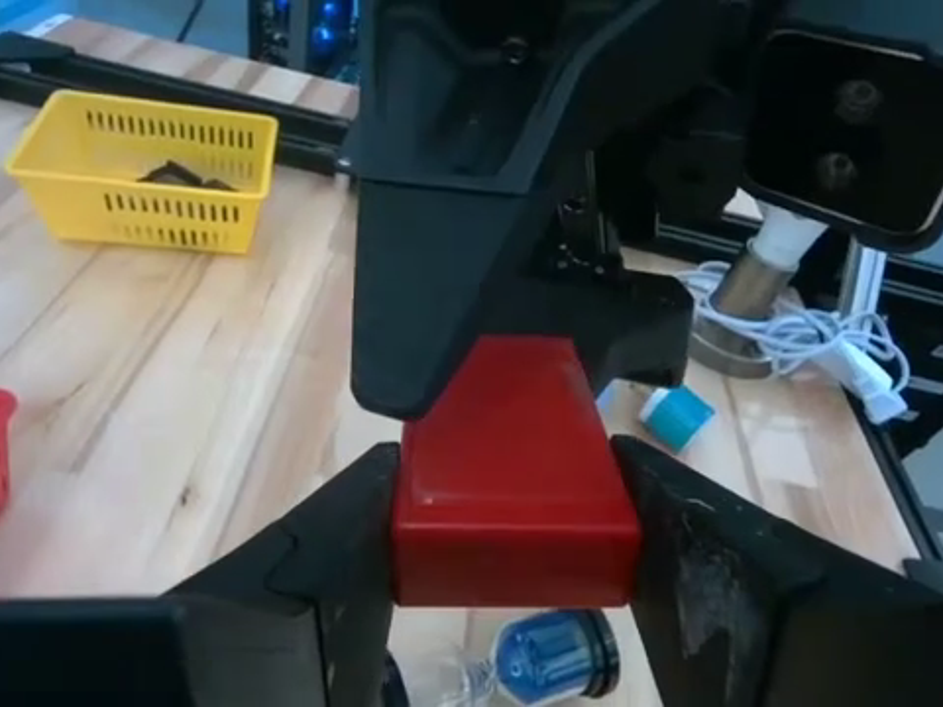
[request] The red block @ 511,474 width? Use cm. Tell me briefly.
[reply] For the red block @ 511,474, the width is 3.3 cm.
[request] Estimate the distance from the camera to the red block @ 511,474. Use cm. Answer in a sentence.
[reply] The distance from the camera to the red block @ 511,474 is 9.6 cm.
